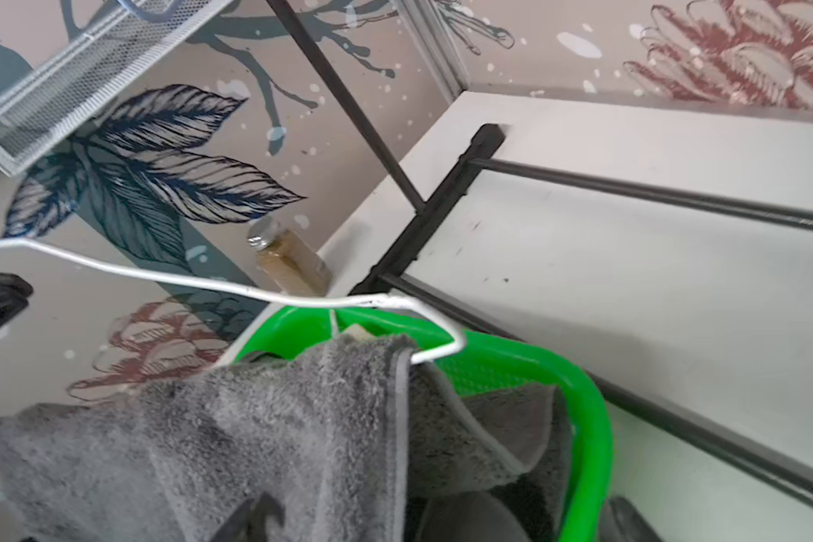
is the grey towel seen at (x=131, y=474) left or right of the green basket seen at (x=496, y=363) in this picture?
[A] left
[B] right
A
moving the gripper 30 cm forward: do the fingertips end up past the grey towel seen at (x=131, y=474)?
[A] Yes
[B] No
A
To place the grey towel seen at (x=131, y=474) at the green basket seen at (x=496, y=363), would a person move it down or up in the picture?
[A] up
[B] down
A
